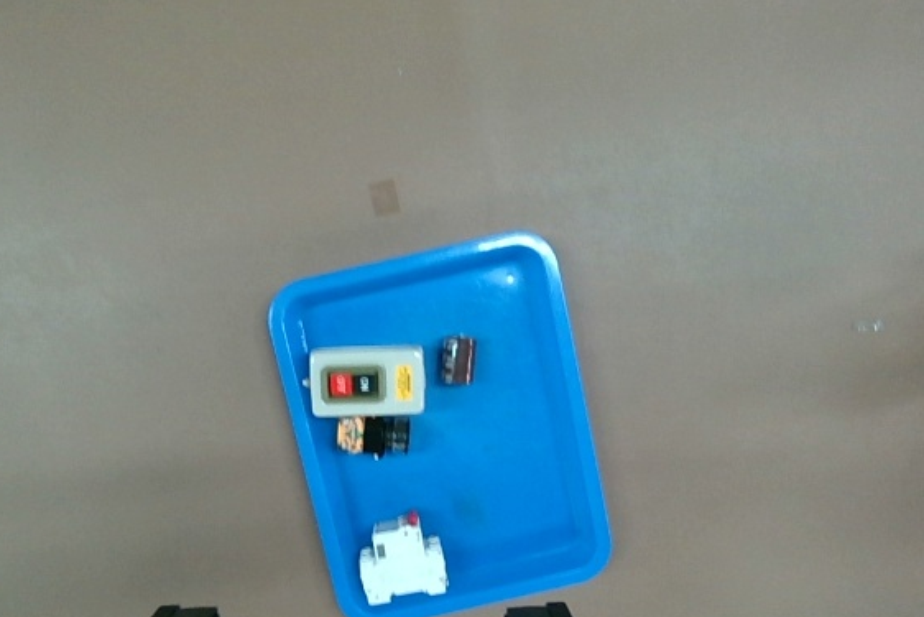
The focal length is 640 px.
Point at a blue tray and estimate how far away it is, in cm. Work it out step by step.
Position in the image: (498, 473)
Edges: (404, 258), (483, 603)
Size in pixels = √((483 − 404)² + (603 − 258)²) = 354 px
True size ≈ 32.8 cm
Depth = focal length × true size / size in pixels = 640 × 32.8 / 354 = 59.3 cm
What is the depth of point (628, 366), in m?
0.609
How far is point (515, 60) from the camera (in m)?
0.573
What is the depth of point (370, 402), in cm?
55.4
